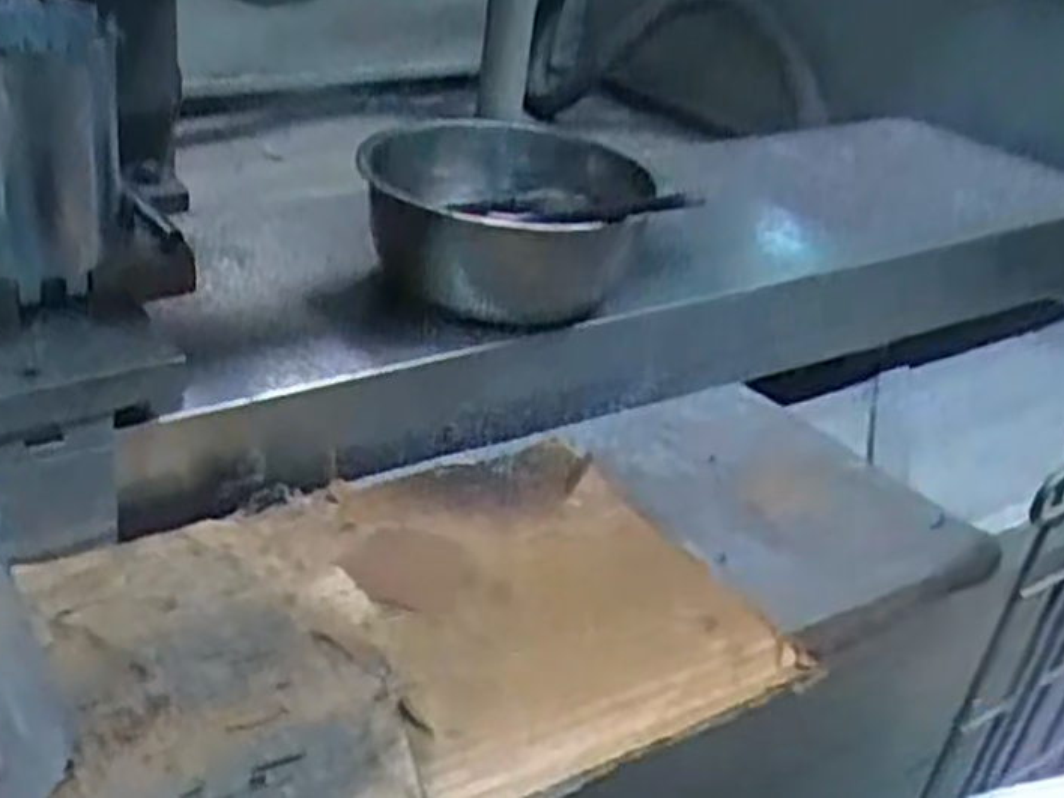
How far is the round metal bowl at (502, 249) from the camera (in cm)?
73.8
